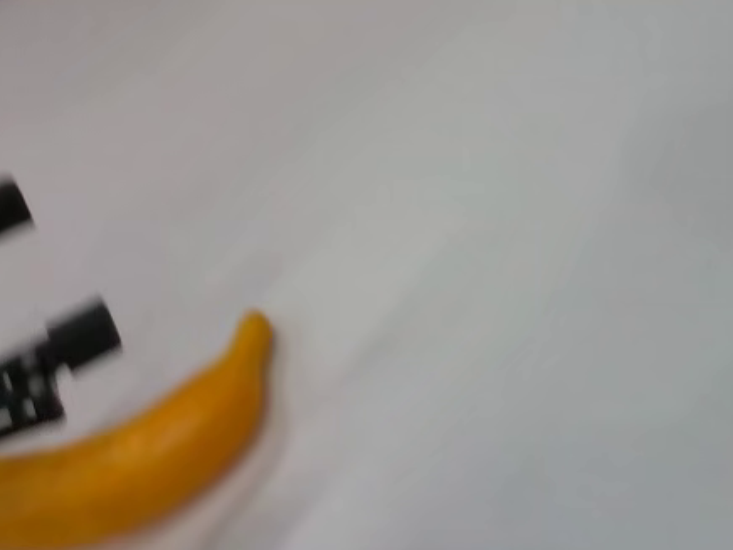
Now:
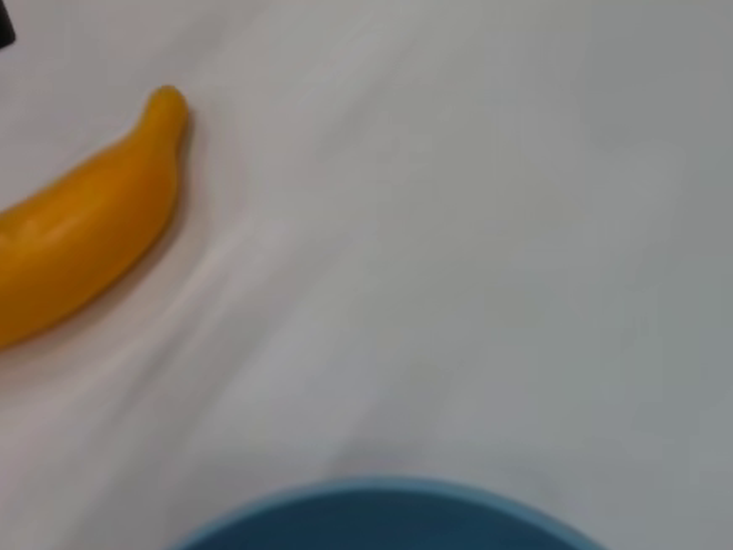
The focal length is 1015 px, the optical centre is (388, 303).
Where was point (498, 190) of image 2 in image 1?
[538, 450]
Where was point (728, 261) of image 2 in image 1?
[729, 528]
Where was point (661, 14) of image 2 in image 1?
[676, 299]
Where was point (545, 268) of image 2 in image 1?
[577, 523]
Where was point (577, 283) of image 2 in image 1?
[603, 539]
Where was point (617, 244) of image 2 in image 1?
[637, 506]
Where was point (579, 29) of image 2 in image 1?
[608, 308]
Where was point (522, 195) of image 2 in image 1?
[558, 456]
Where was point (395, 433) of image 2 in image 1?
out of view
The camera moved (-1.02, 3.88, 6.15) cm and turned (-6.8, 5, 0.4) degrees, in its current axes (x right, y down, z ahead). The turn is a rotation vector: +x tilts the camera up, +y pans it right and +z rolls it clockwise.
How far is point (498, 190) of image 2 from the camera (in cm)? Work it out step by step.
Same point in image 1: (538, 450)
Lens distortion: small
Without the rotation = (538, 450) rotated by (6.8, -5, -0.4) degrees = (448, 327)
Shift in y = 327 - 190 = 137 px
Pixels from centre = 327 - 303 = 24 px
Depth = (focal length * move down - pixels from centre * move ahead) / shift = (1015 * 3.88 - 24 * 6.15) / 137 = (3938.2 - 147.6) / 137 = 3790.6 / 137 = 27.7 cm
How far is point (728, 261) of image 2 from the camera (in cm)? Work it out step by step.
Same point in image 1: (729, 528)
Lens distortion: small
Without the rotation = (729, 528) rotated by (6.8, -5, -0.4) degrees = (629, 398)
Shift in y = 398 - 261 = 137 px
Pixels from centre = 398 - 303 = 95 px
Depth = (focal length * move down - pixels from centre * move ahead) / shift = (1015 * 3.88 - 95 * 6.15) / 137 = (3938.2 - 584.25) / 137 = 3353.95 / 137 = 24.5 cm
